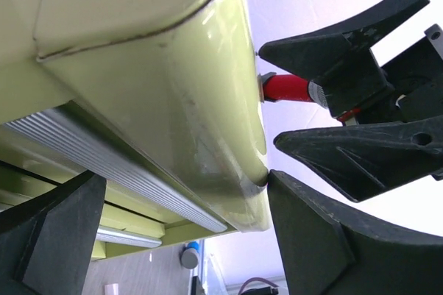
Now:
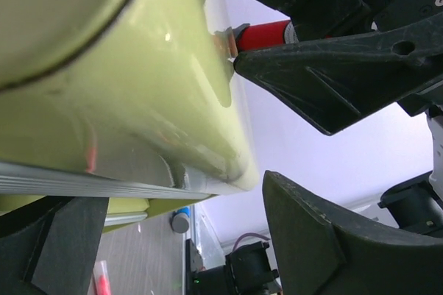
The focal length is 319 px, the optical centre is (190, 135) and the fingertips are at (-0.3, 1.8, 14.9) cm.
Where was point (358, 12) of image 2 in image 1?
[383, 90]
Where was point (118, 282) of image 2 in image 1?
out of view
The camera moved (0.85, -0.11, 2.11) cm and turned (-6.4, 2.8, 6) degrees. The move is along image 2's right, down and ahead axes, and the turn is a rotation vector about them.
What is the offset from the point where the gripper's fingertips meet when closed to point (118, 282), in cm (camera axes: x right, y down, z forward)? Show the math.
Match in image 1: out of view, so can't triangulate
Depth by eye ≈ 34.0 cm
Right of the camera = (x - centre x) × depth / focal length = (118 - 190) × 34.0 / 319 = -7.7 cm
Down from the camera = (y - centre y) × depth / focal length = (282 - 135) × 34.0 / 319 = 15.7 cm
From the fingertips = (right, down, depth) - fingertips = (-7.7, 15.7, 34.0) - (-0.3, 1.8, 14.9) = (-7.4, 13.9, 19.1) cm
Between the fingers? no
